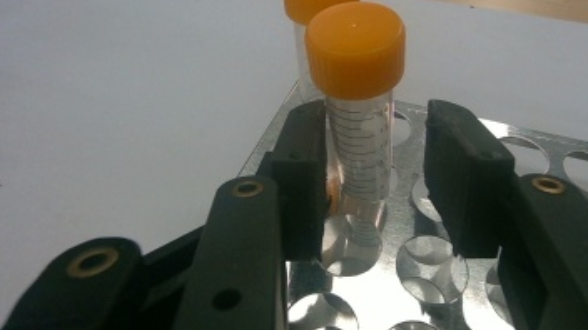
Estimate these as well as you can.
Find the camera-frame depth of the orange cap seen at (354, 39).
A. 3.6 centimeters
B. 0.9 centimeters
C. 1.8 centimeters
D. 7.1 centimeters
D. 7.1 centimeters
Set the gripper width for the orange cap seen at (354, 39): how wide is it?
1.9 centimeters
